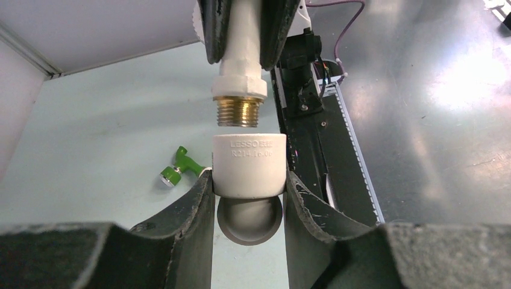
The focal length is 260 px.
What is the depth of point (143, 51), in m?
0.845
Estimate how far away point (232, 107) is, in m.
0.115
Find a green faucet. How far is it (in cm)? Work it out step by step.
Location: (185, 164)
Opposite edges: (167, 184), (191, 159)
Apparent size = sqrt((191 - 167)**2 + (184 - 159)**2) = 35 px
Actual size ~ 6.9 cm
Depth = focal length * actual size / apparent size = 260 * 6.9 / 35 = 51.3 cm
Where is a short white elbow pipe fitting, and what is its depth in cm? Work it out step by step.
Location: (249, 155)
Opposite edges: (249, 133), (249, 245)
Apparent size = 245 - 133 = 112 px
Actual size ~ 5.4 cm
Depth = focal length * actual size / apparent size = 260 * 5.4 / 112 = 12.5 cm
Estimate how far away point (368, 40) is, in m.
0.617
